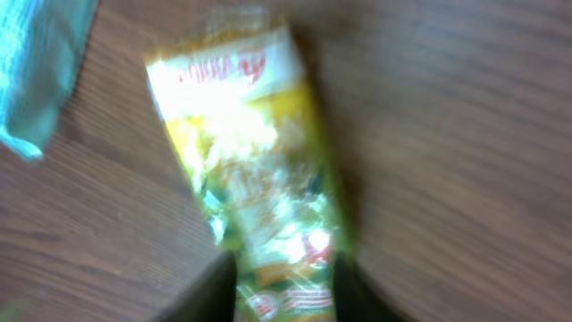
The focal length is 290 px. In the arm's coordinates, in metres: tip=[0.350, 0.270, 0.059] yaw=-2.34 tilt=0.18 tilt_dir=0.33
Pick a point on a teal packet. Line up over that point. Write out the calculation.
Teal packet: pixel (45, 25)
Spot straight below the gripper: (291, 232)
Gap right in the image ≈ -0.120 m
Gap up in the image ≈ 0.078 m
Image right, in the arm's axes = (cos(yaw), sin(yaw)) = (cos(-2.34), sin(-2.34)) = (-0.696, -0.718)
Image up, in the arm's axes = (-sin(yaw), cos(yaw)) = (0.718, -0.696)
Move = gap right × image right + gap up × image up = -0.120 × (-0.696, -0.718) + 0.078 × (0.718, -0.696) = (0.140, 0.032) m
Target = tip + move = (0.350, 0.270) + (0.140, 0.032) = (0.490, 0.302) m
Length of the move = √(0.140² + 0.032²) = 0.144 m
Already lined up (within 0.02 m)? 0.144 ≥ 0.02, so no
